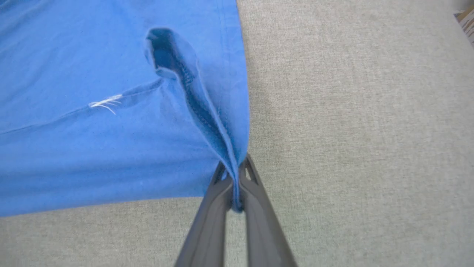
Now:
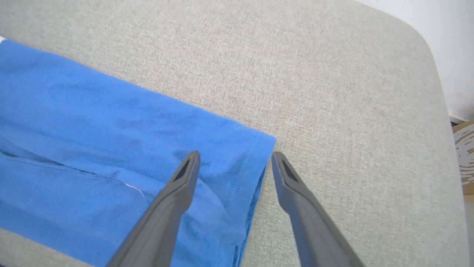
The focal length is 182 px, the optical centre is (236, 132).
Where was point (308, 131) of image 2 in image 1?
[299, 63]
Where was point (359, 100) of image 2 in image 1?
[343, 12]
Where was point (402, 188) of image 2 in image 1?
[422, 87]
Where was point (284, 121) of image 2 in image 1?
[270, 61]
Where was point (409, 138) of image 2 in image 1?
[411, 34]
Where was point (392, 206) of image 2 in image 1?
[418, 108]
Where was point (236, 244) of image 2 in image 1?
moved
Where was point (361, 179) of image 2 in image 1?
[375, 92]
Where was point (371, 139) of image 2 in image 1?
[371, 48]
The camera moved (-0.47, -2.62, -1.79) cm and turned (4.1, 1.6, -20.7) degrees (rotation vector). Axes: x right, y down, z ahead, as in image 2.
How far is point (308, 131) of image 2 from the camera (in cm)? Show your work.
Match in image 1: (299, 63)
Lens distortion: small
With the camera's turn undone = (299, 63) rotated by (-4.1, -1.6, 20.7) degrees = (310, 103)
Disparity in y = 103 - 131 = -28 px
Pixels from centre = 103 - 132 = -29 px
Depth = (focal length × move down - pixels from centre × move ahead) / disparity = (182 × (-2.62) - (-29) × (-1.79)) / (-28) = (-476.84 - 51.91) / (-28) = -528.75 / (-28) = 18.9 cm
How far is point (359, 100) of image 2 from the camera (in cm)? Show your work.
Match in image 1: (343, 12)
Lens distortion: small
With the camera's turn undone = (343, 12) rotated by (-4.1, -1.6, 20.7) degrees = (364, 73)
Disparity in y = 73 - 100 = -27 px
Pixels from centre = 73 - 132 = -59 px
Depth = (focal length × move down - pixels from centre × move ahead) / disparity = (182 × (-2.62) - (-59) × (-1.79)) / (-27) = (-476.84 - 105.61) / (-27) = -582.45 / (-27) = 21.6 cm
